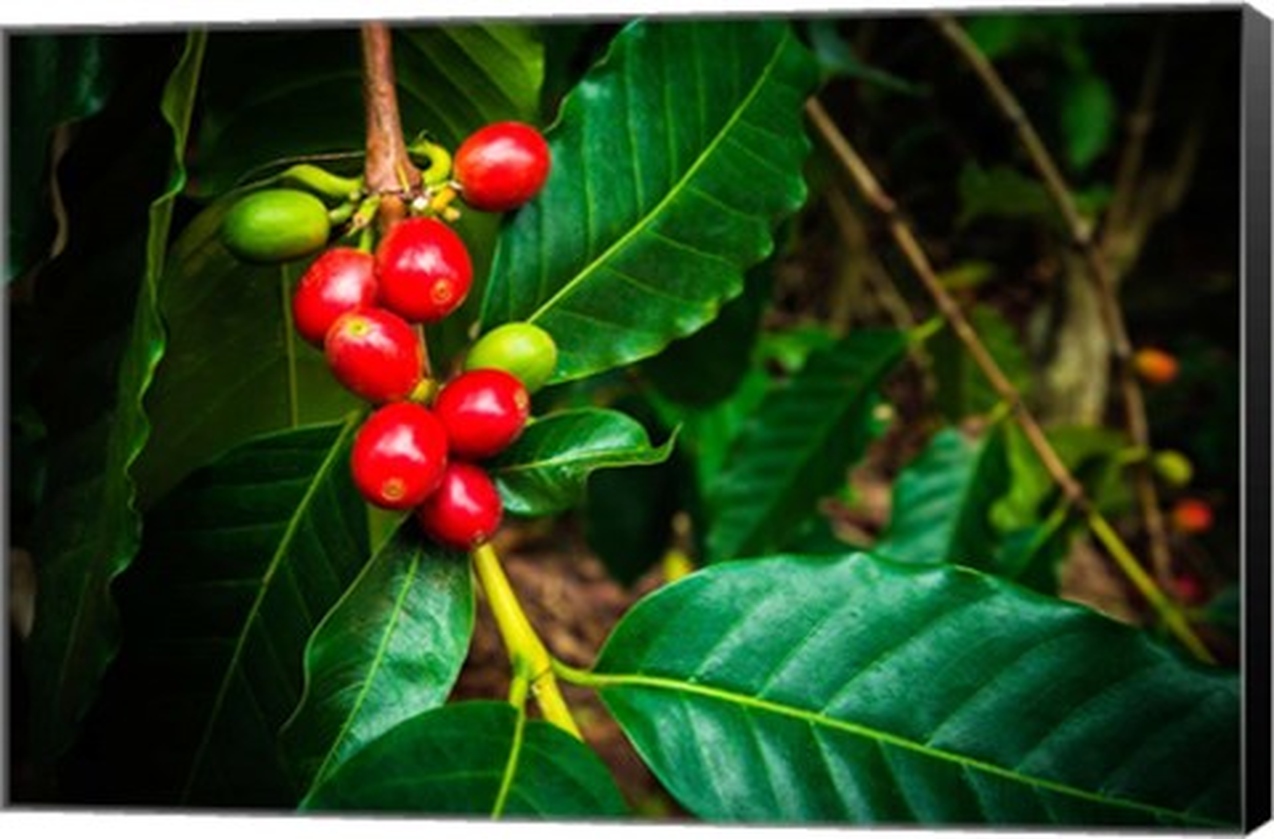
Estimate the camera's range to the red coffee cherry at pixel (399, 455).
I'd estimate 31.9 centimetres.
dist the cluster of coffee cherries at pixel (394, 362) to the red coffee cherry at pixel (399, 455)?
About 1.5 centimetres apart.
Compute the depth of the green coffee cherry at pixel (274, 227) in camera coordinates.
34.0 centimetres, roughly.
